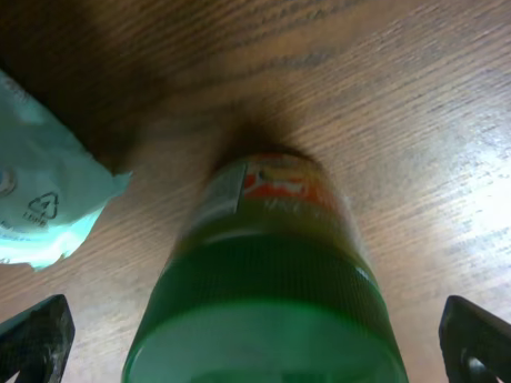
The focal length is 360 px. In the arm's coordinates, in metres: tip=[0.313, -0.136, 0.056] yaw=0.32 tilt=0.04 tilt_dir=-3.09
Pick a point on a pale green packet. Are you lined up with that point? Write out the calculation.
Pale green packet: pixel (11, 189)
Spot straight below the gripper: (265, 201)
Gap right in the picture ≈ -0.082 m
Gap up in the picture ≈ 0.021 m
Picture right, in the arm's axes = (cos(yaw), sin(yaw)) = (cos(0.32), sin(0.32)) = (0.949, 0.315)
Picture up, in the arm's axes = (-sin(yaw), cos(yaw)) = (-0.315, 0.949)
Move = gap right · picture right + gap up · picture up = -0.082 · (0.949, 0.315) + 0.021 · (-0.315, 0.949) = (-0.084, -0.006) m
Goal = tip + move = (0.313, -0.136) + (-0.084, -0.006) = (0.229, -0.142) m
Distance to move = √((-0.084)² + (-0.006)²) = 0.084 m
Lined up (within 0.02 m)? 0.084 ≥ 0.02, so no
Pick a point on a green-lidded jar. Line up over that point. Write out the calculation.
Green-lidded jar: pixel (266, 314)
Spot straight below the gripper: (265, 201)
Gap right in the picture ≈ 0.002 m
Gap up in the picture ≈ 0.019 m, ignoring height (the point only appears below the landing spot because of the viewpoint)
Picture right, in the arm's axes = (cos(yaw), sin(yaw)) = (cos(0.32), sin(0.32)) = (0.949, 0.315)
Picture up, in the arm's axes = (-sin(yaw), cos(yaw)) = (-0.315, 0.949)
Move = gap right · picture right + gap up · picture up = 0.002 · (0.949, 0.315) + 0.019 · (-0.315, 0.949) = (-0.004, 0.019) m
Goal = tip + move = (0.313, -0.136) + (-0.004, 0.019) = (0.309, -0.117) m
Distance to move = √((-0.004)² + 0.019²) = 0.019 m
Lined up before moving (within 0.02 m)? 0.019 < 0.02, so yes
